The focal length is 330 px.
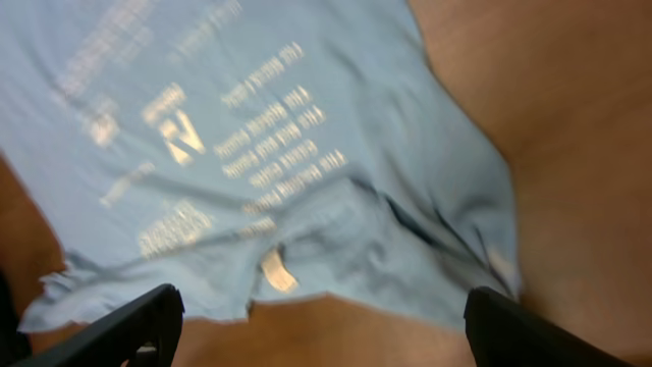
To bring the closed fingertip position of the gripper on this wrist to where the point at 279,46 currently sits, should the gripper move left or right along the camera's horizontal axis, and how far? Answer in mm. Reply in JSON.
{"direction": "left", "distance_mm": 35}

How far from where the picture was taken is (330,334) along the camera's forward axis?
1.050ft

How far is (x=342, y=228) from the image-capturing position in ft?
0.94

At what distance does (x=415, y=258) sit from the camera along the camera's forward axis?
27.2 cm

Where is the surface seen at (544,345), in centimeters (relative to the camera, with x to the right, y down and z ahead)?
(4.2, 3.1, 6.2)

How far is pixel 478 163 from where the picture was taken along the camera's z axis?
24.0cm

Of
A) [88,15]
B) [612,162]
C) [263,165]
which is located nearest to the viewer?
[612,162]

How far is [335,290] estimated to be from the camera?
0.29 metres

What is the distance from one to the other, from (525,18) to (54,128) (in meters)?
0.47

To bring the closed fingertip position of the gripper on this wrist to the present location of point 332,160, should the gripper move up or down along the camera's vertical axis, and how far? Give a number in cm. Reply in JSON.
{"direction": "up", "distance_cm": 5.3}

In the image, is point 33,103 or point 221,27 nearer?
point 221,27

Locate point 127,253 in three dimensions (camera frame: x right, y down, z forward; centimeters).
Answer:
(-23.0, 8.4, 38.7)

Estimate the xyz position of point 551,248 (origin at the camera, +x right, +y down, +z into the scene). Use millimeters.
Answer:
(166, 48, 238)

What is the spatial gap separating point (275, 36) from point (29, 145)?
0.35 metres

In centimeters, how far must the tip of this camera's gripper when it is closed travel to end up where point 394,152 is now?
18.2

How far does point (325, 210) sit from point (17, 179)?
1.381ft

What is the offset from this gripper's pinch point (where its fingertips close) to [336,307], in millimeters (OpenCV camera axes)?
(13, 83, 216)

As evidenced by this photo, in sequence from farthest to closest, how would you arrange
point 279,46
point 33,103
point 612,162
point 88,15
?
point 33,103 > point 88,15 > point 279,46 > point 612,162

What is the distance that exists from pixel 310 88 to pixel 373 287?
0.18 m

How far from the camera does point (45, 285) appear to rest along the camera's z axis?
459 mm

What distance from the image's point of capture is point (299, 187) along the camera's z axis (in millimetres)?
292

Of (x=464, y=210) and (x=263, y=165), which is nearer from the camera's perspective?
(x=464, y=210)

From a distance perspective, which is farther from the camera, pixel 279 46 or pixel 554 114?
pixel 279 46

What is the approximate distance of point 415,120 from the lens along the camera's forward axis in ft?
0.81

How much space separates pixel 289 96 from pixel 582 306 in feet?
0.90

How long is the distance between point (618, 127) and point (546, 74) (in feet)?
0.18

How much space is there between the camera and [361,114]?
25.9cm
